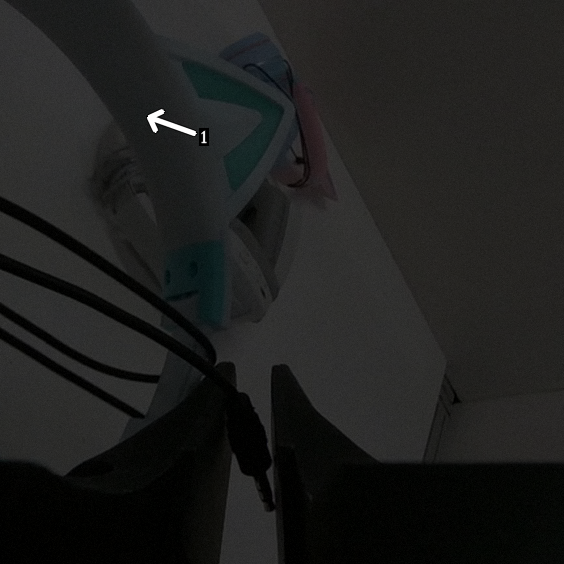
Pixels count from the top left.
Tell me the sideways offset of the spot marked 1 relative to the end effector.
left 2.6 centimeters
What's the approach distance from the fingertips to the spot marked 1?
4.3 centimeters
